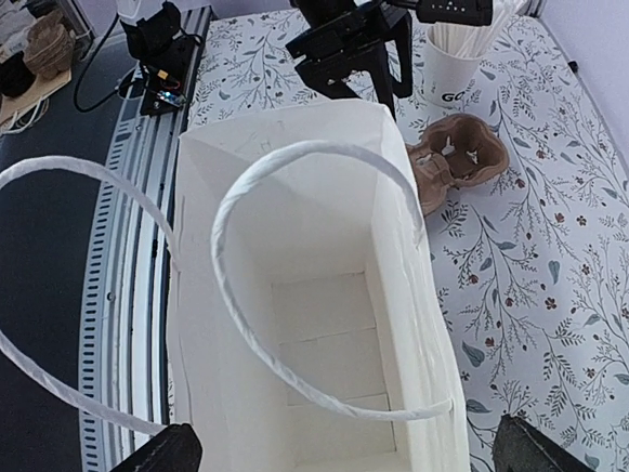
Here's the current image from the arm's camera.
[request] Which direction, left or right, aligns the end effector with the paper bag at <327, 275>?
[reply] Should be left.
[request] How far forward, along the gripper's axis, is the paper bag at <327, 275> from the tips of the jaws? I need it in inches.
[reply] 12 inches in the pointing direction.
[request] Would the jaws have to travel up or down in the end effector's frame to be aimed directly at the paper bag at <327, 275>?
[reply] It's down in the gripper's frame.
